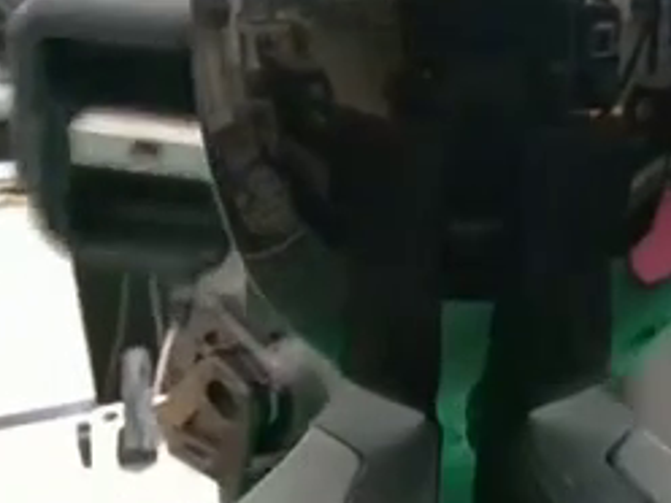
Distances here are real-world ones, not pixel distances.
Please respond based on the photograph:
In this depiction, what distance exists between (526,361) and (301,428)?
285 mm

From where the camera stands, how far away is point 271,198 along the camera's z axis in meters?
0.08

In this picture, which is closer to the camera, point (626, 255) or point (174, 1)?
point (626, 255)

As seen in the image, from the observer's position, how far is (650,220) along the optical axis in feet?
0.26

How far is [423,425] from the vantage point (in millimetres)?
76

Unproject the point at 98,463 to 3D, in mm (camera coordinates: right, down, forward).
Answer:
(-127, 114, 486)

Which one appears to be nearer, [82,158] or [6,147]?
[82,158]

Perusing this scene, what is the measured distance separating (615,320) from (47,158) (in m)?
0.12

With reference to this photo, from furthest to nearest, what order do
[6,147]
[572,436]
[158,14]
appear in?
[6,147]
[158,14]
[572,436]

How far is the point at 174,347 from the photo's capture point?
0.37 meters

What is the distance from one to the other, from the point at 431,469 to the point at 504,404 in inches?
0.61

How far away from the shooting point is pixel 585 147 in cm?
7.4

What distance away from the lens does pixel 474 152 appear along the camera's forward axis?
0.242 ft

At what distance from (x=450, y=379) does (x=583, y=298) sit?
0.01 meters

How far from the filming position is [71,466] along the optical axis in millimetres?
507

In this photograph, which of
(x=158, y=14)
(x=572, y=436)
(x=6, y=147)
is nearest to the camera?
(x=572, y=436)

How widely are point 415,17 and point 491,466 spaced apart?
4.3 cm

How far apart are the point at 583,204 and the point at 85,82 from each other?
4.51 inches

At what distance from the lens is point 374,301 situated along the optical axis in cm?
8.2

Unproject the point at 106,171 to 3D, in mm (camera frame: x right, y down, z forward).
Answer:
(-44, -16, 173)

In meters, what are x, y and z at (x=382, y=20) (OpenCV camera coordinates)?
(0.004, -0.019, 0.072)

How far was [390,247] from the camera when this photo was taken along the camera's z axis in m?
0.08
